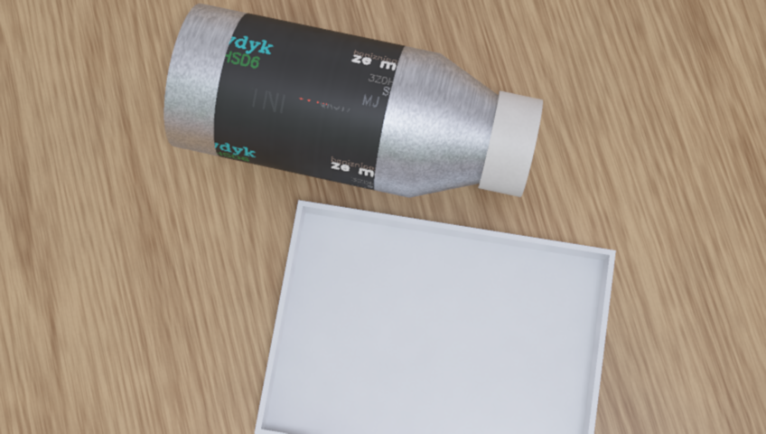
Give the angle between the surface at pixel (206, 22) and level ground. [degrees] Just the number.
30

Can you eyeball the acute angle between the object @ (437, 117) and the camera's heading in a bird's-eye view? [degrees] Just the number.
74

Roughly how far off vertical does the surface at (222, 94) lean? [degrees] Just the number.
64

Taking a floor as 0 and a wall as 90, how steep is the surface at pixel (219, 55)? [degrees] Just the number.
1

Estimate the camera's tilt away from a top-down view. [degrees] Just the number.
13

